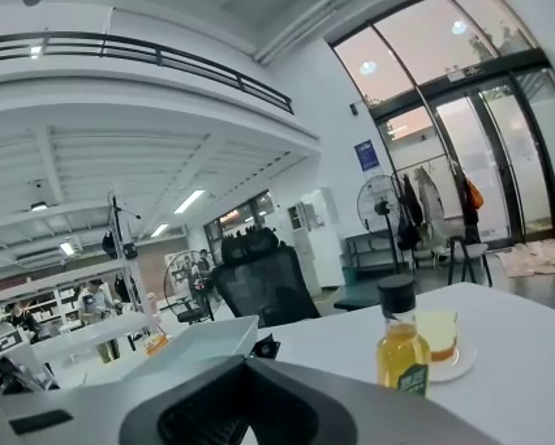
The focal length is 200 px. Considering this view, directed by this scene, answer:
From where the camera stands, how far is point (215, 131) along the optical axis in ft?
7.19

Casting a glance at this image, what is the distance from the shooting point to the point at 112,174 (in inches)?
92.64

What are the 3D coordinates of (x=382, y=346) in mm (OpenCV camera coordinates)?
(114, 122, 171)

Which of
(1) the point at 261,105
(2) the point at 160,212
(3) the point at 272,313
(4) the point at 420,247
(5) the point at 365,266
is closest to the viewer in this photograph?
(3) the point at 272,313

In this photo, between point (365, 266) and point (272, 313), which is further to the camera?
point (365, 266)

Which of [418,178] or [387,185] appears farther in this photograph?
[387,185]

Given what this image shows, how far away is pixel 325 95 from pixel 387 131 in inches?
51.82

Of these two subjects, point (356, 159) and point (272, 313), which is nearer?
point (272, 313)

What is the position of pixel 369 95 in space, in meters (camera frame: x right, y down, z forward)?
(1.713, -2.322, 3.301)

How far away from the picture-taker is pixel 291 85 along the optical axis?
394.4cm

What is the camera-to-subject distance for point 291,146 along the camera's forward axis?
3242 millimetres

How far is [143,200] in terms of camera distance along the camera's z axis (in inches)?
142.15

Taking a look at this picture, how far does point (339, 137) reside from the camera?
3524mm

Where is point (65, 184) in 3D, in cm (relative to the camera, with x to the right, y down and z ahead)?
(-300.7, -71.6, 189.3)

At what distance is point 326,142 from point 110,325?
13.451 ft

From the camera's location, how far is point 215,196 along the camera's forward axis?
4.99 meters

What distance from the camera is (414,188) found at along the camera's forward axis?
277.2cm

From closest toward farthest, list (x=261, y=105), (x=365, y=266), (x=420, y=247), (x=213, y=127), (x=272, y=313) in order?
1. (x=272, y=313)
2. (x=213, y=127)
3. (x=261, y=105)
4. (x=420, y=247)
5. (x=365, y=266)

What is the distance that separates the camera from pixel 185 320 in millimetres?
2951

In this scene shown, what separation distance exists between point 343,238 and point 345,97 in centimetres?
254.0

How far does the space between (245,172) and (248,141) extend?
1.79m

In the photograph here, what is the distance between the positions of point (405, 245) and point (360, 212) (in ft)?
2.99

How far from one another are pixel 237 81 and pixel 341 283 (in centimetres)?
371.2
